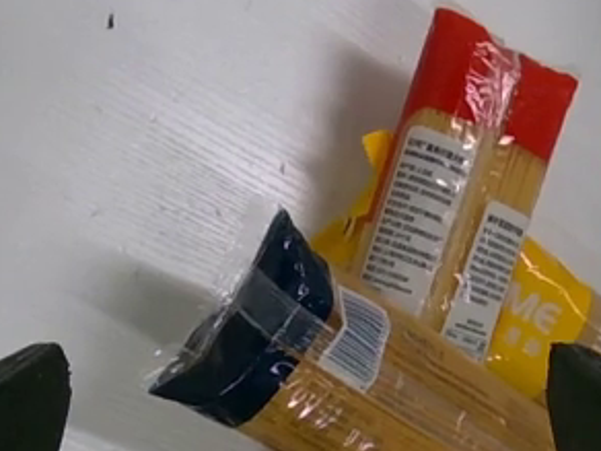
Estimate the camera's range to point (486, 320). [meters] No need to be exact. In camera coordinates, point (486, 320) has a depth of 0.39 m.
Would you say point (231, 66) sits under 0.2 m away from the camera? True or false? false
how far between point (490, 167) and point (231, 66)
[meters] No need to be exact. The vector from point (490, 167) to point (231, 66) has a length of 0.13 m.
Is point (213, 289) more distant from the camera than 0.2 m? True or false? true
Give me the depth of point (200, 83). [meters] No need to be exact. Point (200, 83) has a depth from the camera of 0.38 m.
If I'm looking through this camera, how far away is point (396, 274)? [meters] No need to be exact. The distance between the lens and point (396, 274) is 0.36 m.
